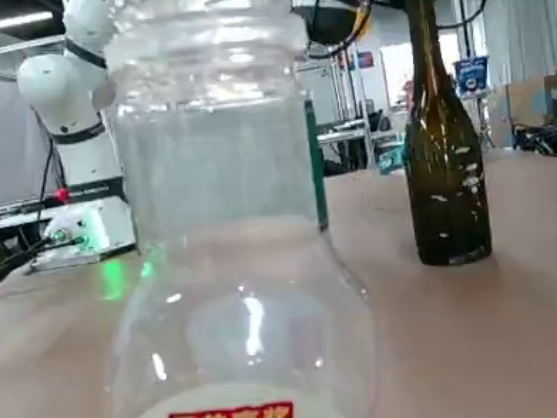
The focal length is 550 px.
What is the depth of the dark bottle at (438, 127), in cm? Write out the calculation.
Actual size ~ 6.7 cm
Edge pixels: (408, 132), (470, 123)
Apparent size = sqrt((470 - 408)**2 + (132 - 123)**2) = 63 px
Depth = focal length * actual size / apparent size = 550 * 6.7 / 63 = 58.5 cm
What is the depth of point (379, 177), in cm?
150.9
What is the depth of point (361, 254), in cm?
73.9
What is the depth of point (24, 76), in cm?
101.6
